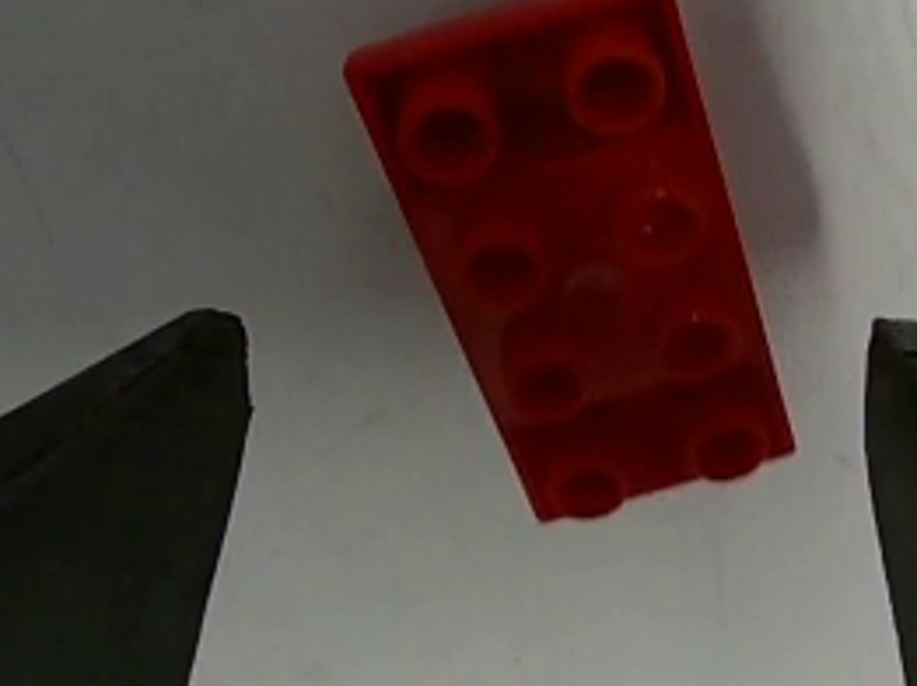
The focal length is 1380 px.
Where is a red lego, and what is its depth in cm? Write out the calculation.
Location: (540, 127)
Edges: (442, 295), (730, 209)
Apparent span = √((730 − 442)² + (295 − 209)²) = 301 px
True span ≈ 3.0 cm
Depth = focal length × true span / apparent span = 1380 × 3.0 / 301 = 13.8 cm
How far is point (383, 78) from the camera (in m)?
0.128
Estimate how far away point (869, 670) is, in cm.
21.4
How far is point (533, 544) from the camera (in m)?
0.191
